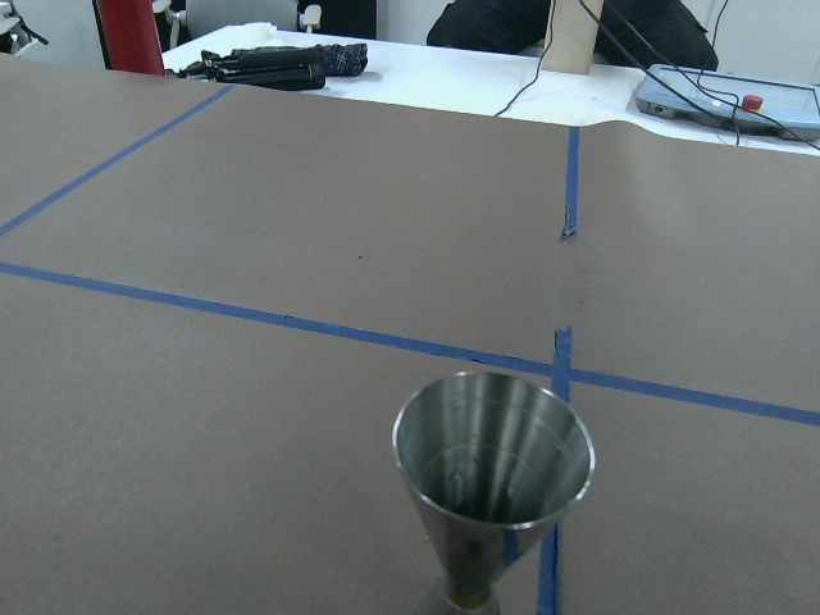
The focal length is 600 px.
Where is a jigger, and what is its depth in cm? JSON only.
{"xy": [493, 454], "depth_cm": 16.5}
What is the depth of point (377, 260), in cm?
42.0
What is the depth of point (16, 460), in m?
0.274
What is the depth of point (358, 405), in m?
0.308
